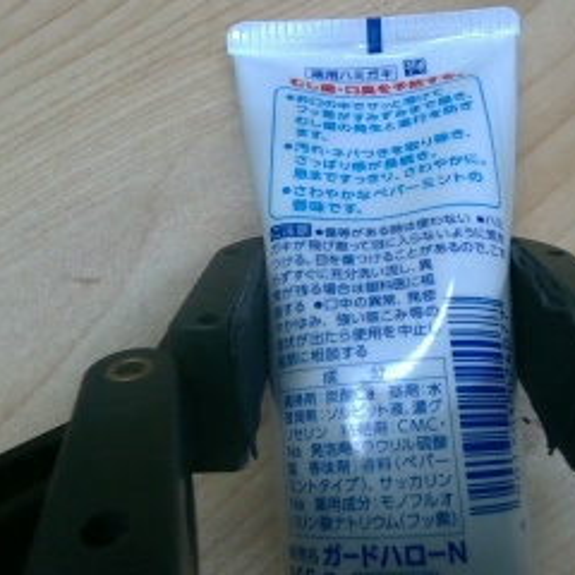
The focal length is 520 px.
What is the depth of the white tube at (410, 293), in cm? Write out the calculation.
Actual size ~ 4.1 cm
Edges: (270, 296), (509, 291)
Apparent size = sqrt((509 - 270)**2 + (296 - 291)**2) = 239 px
Depth = focal length * actual size / apparent size = 520 * 4.1 / 239 = 8.9 cm
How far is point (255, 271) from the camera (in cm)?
8.8
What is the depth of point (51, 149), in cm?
11.6
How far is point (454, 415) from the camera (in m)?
0.081
